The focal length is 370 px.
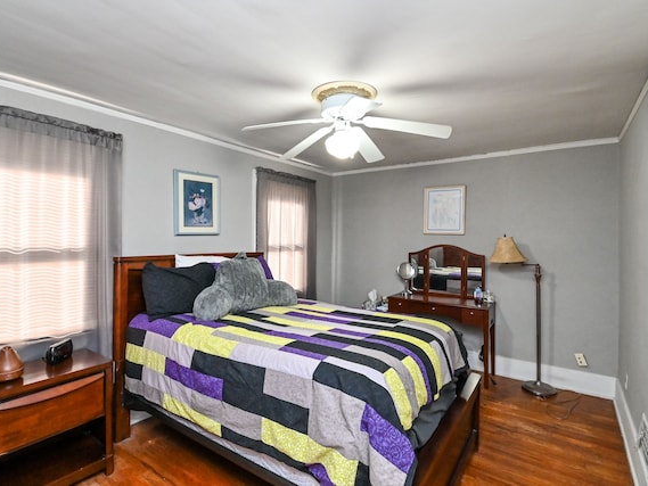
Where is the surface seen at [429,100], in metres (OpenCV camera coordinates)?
(0.68, -0.92, 2.38)

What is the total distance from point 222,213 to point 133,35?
1.94 metres

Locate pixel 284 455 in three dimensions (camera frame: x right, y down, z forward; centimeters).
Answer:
(-19, 98, 168)

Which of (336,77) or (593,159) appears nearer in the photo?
(336,77)

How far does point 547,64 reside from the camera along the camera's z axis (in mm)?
1921

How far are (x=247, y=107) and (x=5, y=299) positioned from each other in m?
1.88

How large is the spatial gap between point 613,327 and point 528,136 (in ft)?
6.13

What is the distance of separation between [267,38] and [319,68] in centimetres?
37

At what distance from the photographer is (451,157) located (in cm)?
408

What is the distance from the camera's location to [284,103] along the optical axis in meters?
2.42

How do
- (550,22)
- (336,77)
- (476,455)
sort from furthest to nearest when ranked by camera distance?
1. (476,455)
2. (336,77)
3. (550,22)

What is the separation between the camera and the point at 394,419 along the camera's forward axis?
1.52 metres

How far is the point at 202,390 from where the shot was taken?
2003 mm

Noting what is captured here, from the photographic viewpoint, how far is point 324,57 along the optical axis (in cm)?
180

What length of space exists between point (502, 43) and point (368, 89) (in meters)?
0.71

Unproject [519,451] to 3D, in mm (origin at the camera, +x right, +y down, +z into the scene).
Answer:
(1299, 1387, 2484)

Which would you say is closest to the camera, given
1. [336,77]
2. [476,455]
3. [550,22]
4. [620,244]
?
[550,22]

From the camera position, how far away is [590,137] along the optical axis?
3.29 meters

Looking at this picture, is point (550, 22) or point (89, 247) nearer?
point (550, 22)

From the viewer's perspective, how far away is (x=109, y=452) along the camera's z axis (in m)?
2.15

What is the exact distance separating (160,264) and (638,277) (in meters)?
3.33

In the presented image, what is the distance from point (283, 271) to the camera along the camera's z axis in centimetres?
412

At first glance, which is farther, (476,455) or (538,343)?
(538,343)
